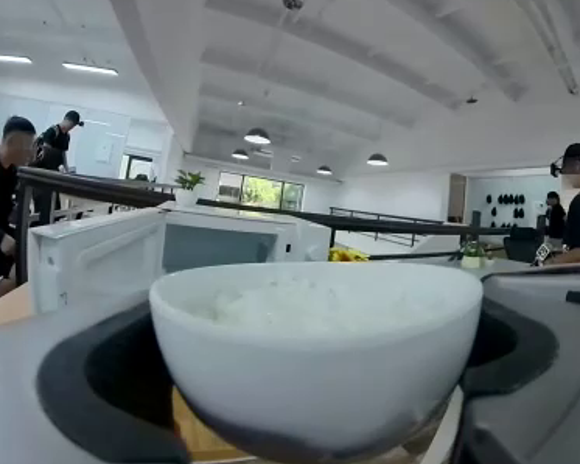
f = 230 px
Along the camera's viewing axis, the spot at (x=412, y=49) is 8.9ft out.
Seen from the camera, of the spot at (x=322, y=182) and the spot at (x=400, y=94) the further one is the spot at (x=322, y=182).
The distance from the spot at (x=400, y=94) to the spot at (x=212, y=31) is 12.9ft.
The distance between the lens and the spot at (x=227, y=245) is 2.7ft.
